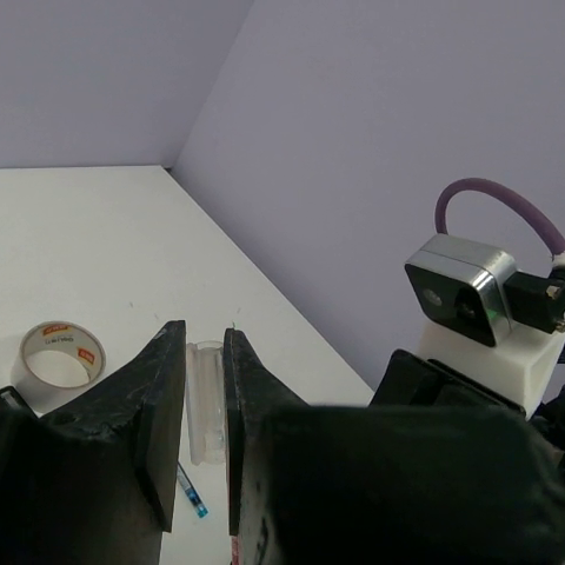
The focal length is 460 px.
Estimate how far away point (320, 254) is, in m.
0.791
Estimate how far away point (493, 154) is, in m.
0.601
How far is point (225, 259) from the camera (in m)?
0.801
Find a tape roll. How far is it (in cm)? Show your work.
Pixel: (66, 338)
Edges: (18, 391), (91, 334)
Span in pixels = sqrt((91 - 18)**2 + (391 - 334)**2) = 93 px
True span ~ 9.1 cm
Distance = focal length * true span / span in pixels = 460 * 9.1 / 93 = 45.0 cm
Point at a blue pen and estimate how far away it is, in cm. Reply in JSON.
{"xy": [200, 512], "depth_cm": 45.3}
